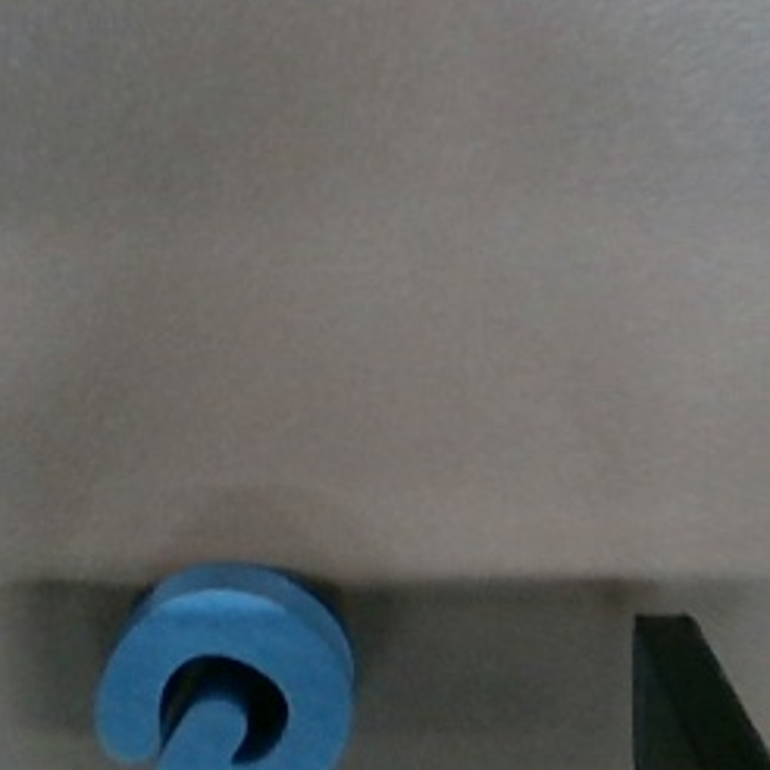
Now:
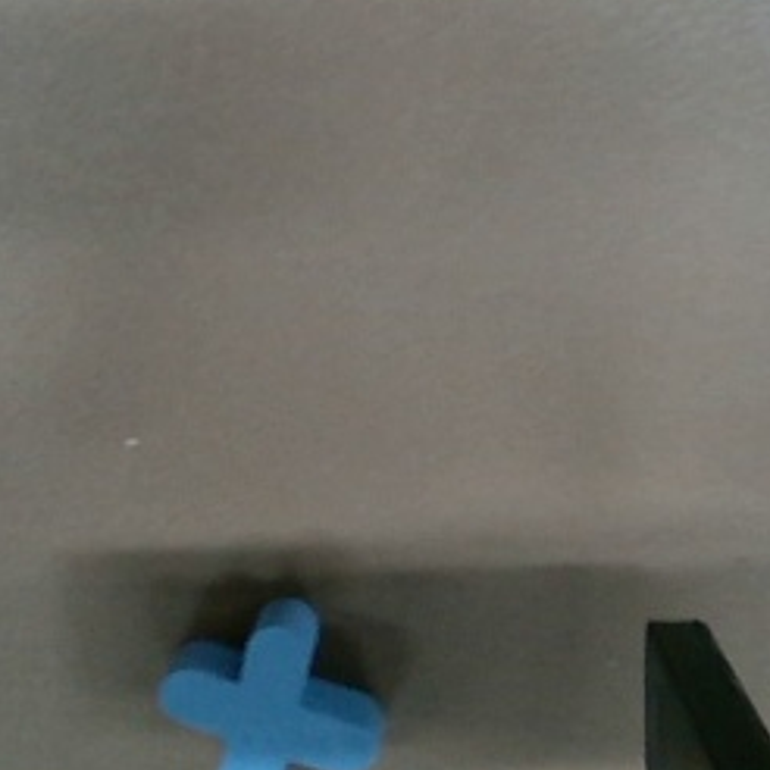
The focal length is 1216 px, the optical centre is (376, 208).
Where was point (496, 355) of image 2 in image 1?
[17, 414]
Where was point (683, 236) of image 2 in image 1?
[205, 305]
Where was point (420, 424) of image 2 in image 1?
out of view
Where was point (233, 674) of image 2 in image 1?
out of view
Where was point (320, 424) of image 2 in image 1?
out of view
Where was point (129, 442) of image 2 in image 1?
out of view
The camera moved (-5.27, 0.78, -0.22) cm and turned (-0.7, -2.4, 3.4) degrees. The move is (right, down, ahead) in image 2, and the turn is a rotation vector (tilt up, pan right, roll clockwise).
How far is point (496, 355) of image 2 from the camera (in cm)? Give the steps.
In image 1: (17, 414)
Lens distortion: small
Corrected for the turn = (17, 414) rotated by (0.7, 2.4, -3.4) degrees = (85, 416)
Parallax in x = 85 - 496 = -411 px
Pixels from centre = 85 - 376 = -291 px
Depth = (focal length · move right - pixels from centre · move ahead) / parallax = (1216 · (-5.27) - (-291) · (-0.22)) / (-411) = (-6408.32 - 64.02) / (-411) = -6472.34 / (-411) = 15.7 cm
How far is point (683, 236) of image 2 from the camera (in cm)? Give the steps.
In image 1: (205, 305)
Lens distortion: small
Corrected for the turn = (205, 305) rotated by (0.7, 2.4, -3.4) degrees = (262, 298)
Parallax in x = 262 - 683 = -421 px
Pixels from centre = 262 - 376 = -114 px
Depth = (focal length · move right - pixels from centre · move ahead) / parallax = (1216 · (-5.27) - (-114) · (-0.22)) / (-421) = (-6408.32 - 25.08) / (-421) = -6433.4 / (-421) = 15.3 cm
